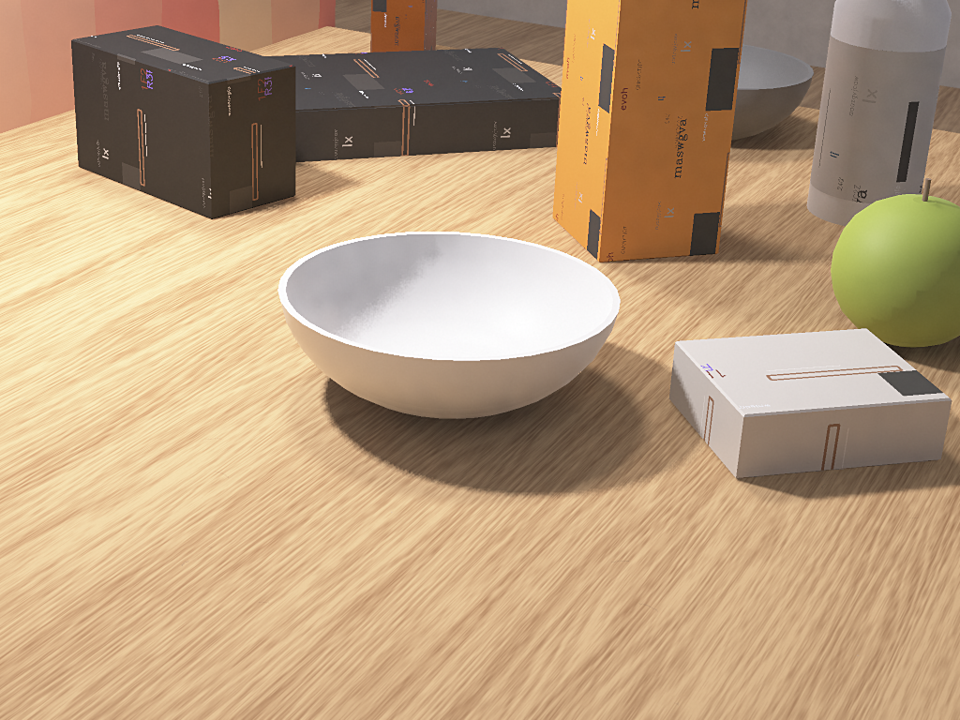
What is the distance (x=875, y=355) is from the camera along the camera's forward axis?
2.149ft

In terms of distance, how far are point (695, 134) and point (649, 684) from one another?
38.4 cm

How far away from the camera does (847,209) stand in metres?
0.882

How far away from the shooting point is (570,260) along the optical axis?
69.6cm

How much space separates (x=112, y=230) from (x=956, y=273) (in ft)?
1.375

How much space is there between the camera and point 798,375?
24.95 inches

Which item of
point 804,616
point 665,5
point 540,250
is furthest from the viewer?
point 665,5

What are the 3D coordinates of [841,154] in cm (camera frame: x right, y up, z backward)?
(19.7, 11.2, -87.4)

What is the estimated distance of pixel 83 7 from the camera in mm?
1010

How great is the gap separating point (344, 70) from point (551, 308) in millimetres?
378

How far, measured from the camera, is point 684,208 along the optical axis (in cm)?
81.8

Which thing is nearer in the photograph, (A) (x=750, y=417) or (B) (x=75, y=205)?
(A) (x=750, y=417)

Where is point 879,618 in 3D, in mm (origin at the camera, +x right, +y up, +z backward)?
(132, -85, -527)

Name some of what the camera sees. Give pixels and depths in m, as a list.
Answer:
- book (420, 104): 0.957 m
- bowl (448, 319): 0.712 m

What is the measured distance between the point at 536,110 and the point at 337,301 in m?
0.331

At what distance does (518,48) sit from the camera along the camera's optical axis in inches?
162.86

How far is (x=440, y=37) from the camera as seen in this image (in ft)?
13.780
